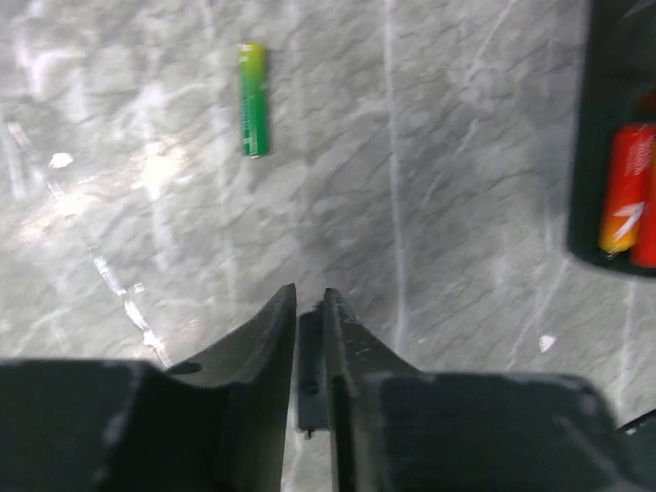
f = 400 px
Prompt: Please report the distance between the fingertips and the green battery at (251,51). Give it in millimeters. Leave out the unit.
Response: 98

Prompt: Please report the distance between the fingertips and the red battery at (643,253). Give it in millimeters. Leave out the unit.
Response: 114

